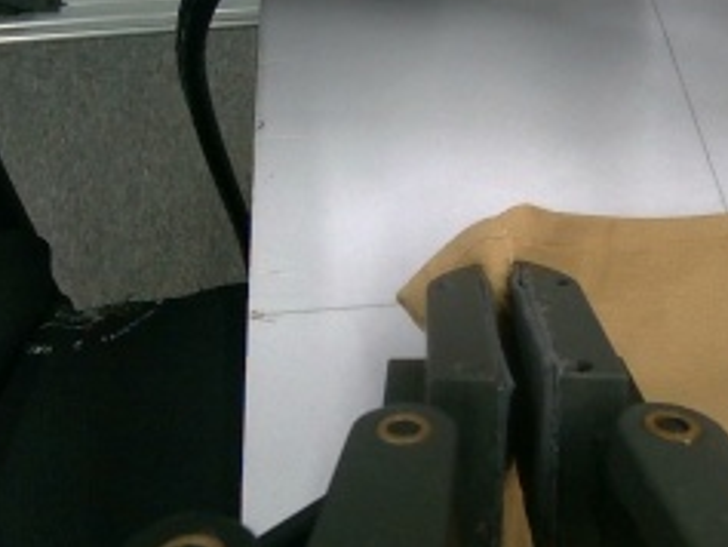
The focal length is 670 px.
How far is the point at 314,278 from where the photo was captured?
0.145 metres

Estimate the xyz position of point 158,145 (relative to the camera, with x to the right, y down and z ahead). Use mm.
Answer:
(-285, -179, 973)

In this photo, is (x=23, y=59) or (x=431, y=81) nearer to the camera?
(x=431, y=81)

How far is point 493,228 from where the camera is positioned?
0.131 m

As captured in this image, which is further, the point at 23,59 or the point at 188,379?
the point at 23,59

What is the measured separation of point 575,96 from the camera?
16.2cm

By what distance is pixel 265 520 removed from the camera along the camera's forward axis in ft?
0.403

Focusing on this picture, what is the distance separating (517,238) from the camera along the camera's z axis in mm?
133

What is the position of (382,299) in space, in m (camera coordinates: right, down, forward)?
(0.004, 0.006, 0.141)

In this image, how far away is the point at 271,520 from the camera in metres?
0.123

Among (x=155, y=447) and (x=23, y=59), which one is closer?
(x=155, y=447)

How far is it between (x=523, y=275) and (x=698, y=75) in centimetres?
9.5

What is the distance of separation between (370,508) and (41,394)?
0.198m

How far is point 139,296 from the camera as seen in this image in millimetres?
870

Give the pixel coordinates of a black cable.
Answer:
[198, 84]

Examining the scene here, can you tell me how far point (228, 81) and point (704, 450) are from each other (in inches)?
39.99

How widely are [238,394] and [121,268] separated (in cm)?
71.8

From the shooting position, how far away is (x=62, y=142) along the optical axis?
3.229ft
